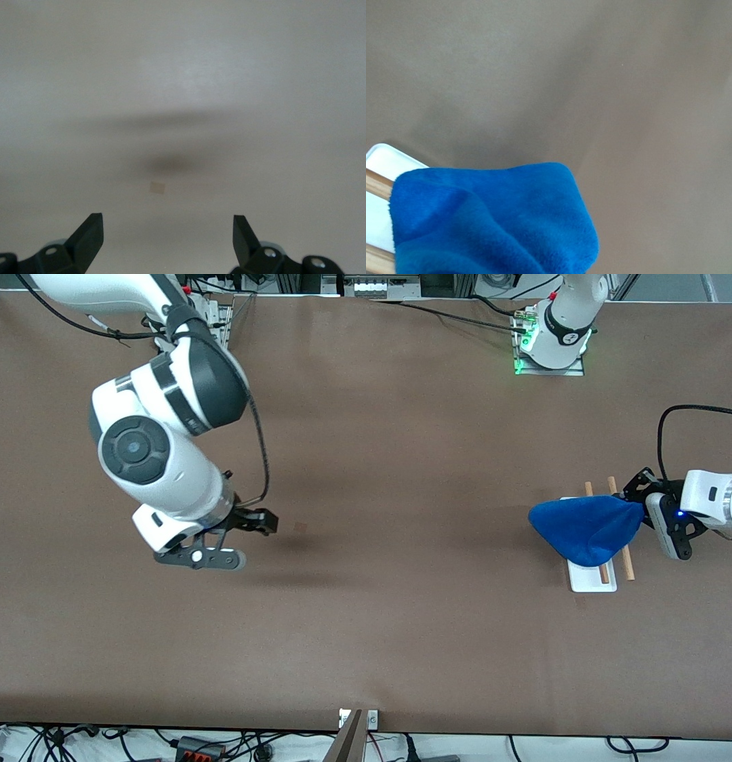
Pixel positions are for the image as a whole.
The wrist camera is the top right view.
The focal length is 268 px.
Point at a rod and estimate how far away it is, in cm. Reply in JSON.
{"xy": [379, 258], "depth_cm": 18.4}
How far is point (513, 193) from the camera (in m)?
0.191
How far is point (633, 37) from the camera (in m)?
0.469
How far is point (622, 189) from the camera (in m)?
0.455
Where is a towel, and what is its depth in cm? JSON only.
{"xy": [496, 234], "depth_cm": 13.9}
